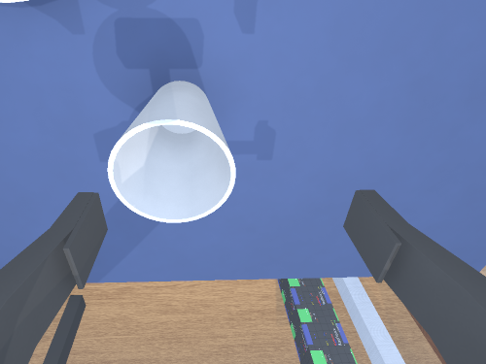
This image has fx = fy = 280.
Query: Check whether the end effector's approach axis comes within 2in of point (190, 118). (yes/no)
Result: yes
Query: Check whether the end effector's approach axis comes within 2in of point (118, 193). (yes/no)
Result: no
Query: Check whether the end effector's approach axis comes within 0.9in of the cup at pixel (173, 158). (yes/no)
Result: no
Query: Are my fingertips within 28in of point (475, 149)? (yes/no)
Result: yes
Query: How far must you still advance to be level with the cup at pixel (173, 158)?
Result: 0.106m forward.
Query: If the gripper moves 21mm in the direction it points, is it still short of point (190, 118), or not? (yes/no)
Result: yes
